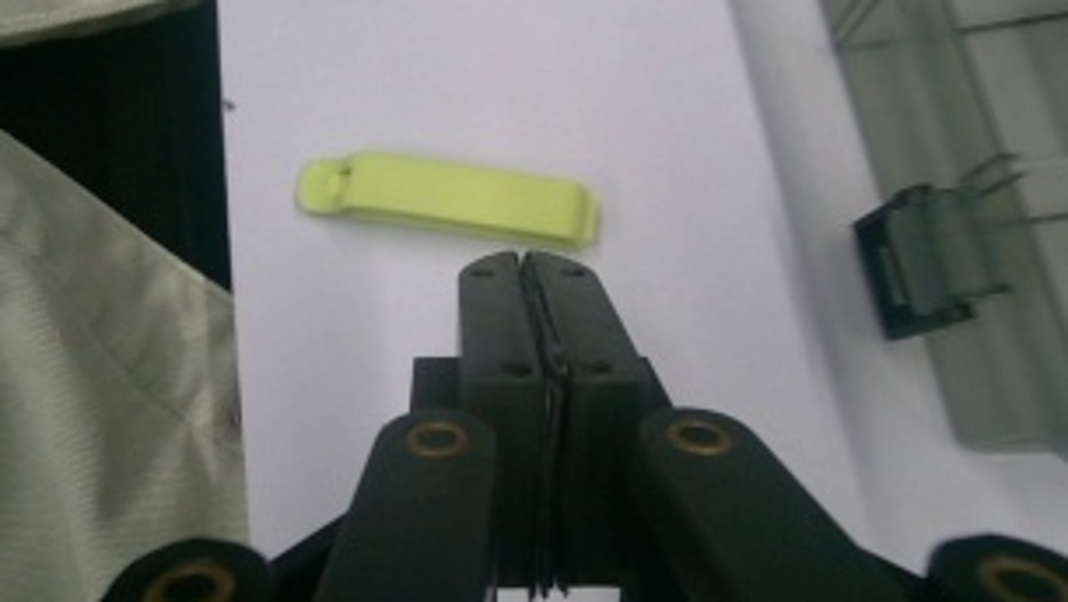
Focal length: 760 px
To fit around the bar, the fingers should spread 0.015 m.
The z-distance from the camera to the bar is 0.170 m.
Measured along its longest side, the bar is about 0.069 m.
